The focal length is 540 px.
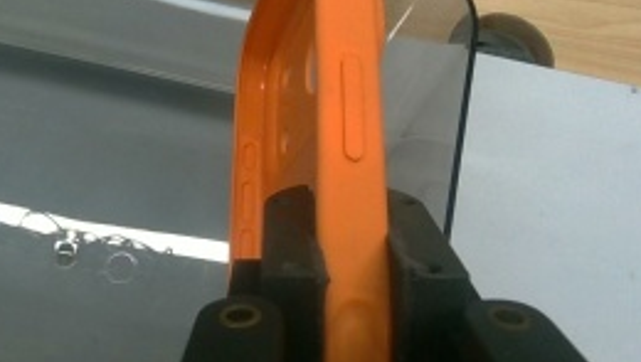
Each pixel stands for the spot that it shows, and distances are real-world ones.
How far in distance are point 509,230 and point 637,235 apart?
2.19 inches

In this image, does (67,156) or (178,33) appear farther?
(178,33)

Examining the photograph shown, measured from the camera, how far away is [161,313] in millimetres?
198

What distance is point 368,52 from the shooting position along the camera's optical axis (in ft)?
0.310

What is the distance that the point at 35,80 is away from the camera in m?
0.222

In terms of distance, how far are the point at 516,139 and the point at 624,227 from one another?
5.8 centimetres

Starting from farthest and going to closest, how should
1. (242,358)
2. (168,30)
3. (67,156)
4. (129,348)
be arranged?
(168,30), (67,156), (129,348), (242,358)

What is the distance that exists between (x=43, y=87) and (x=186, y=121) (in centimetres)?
6.3

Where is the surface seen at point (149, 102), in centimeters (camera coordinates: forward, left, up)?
(22.5, 7.3, 3.3)

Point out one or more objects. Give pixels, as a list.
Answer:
- slim orange rubbery phone case (324,107)

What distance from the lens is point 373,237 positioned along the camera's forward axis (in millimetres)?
83

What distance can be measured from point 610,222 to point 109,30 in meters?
0.230

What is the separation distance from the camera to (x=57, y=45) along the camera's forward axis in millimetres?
229

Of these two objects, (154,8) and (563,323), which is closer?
(563,323)

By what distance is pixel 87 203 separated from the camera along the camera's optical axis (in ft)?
0.683

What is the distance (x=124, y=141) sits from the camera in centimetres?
21.8

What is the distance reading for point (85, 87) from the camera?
0.224 m

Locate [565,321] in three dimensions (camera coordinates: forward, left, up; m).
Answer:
(0.216, -0.097, -0.056)
